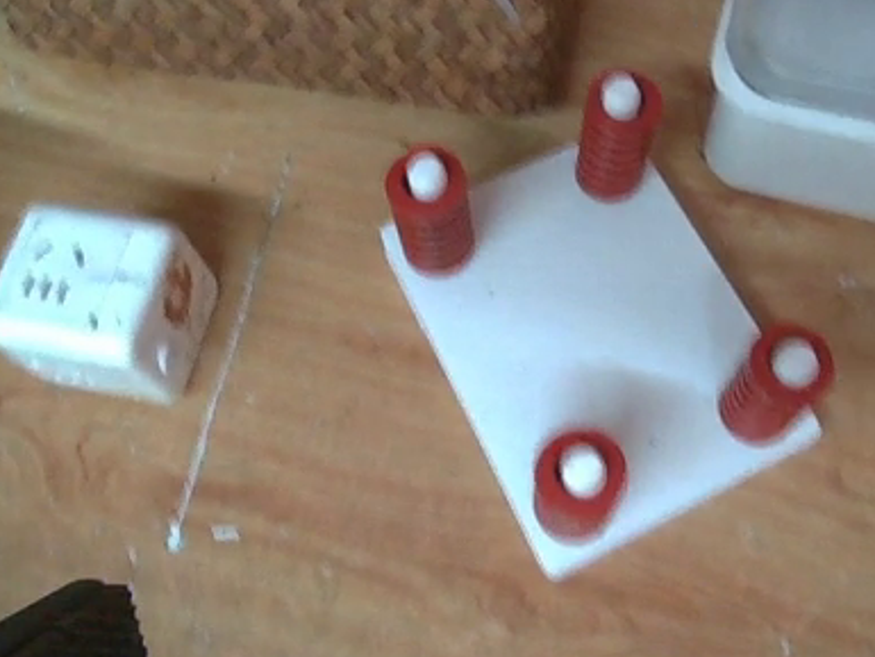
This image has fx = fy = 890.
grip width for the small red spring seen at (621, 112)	3 cm
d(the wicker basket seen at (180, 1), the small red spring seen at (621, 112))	19 cm
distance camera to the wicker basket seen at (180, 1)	36 cm
